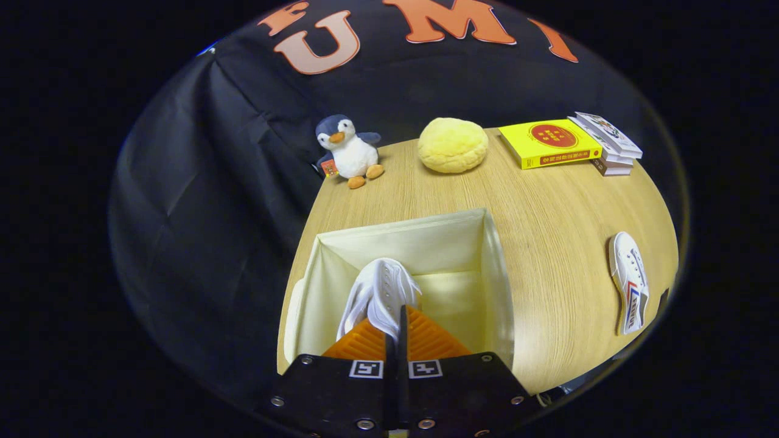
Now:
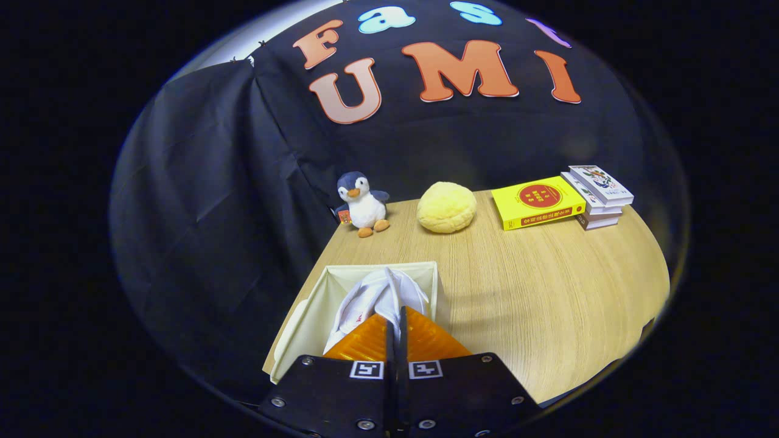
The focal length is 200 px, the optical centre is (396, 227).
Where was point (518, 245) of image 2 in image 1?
[541, 186]
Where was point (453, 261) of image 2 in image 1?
[471, 206]
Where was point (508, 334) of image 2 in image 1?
[551, 292]
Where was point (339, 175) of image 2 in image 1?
[317, 122]
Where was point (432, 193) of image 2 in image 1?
[435, 128]
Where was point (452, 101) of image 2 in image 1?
[444, 43]
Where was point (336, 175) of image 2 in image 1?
[314, 123]
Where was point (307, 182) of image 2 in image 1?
[282, 141]
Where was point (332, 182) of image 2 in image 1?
[310, 133]
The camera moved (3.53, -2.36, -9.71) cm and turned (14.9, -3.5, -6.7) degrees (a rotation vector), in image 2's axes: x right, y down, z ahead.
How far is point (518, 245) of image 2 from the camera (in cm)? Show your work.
Same point in image 1: (541, 186)
Lens distortion: too large to triangulate
Depth: about 42.1 cm
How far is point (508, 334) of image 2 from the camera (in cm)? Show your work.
Same point in image 1: (551, 292)
Lens distortion: too large to triangulate
Depth: about 26.8 cm
